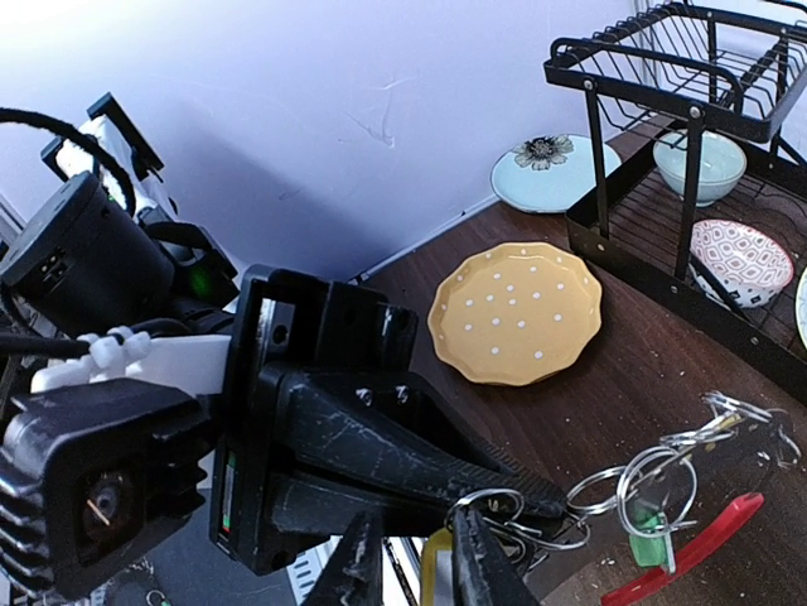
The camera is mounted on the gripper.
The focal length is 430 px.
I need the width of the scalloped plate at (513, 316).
approx. 19.1 cm
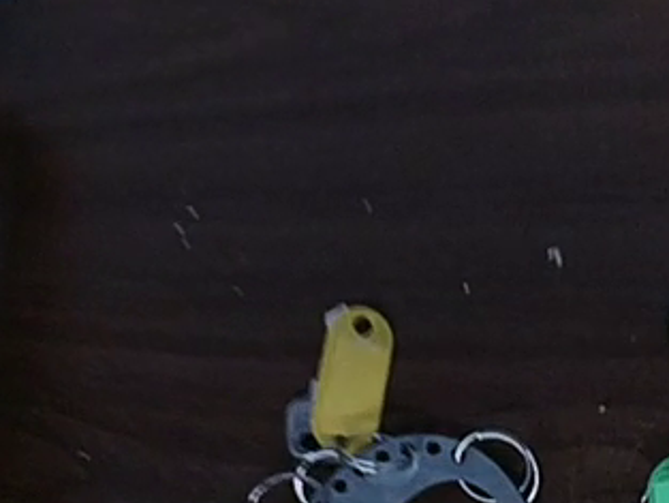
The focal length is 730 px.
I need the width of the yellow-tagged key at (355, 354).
approx. 2.1 cm
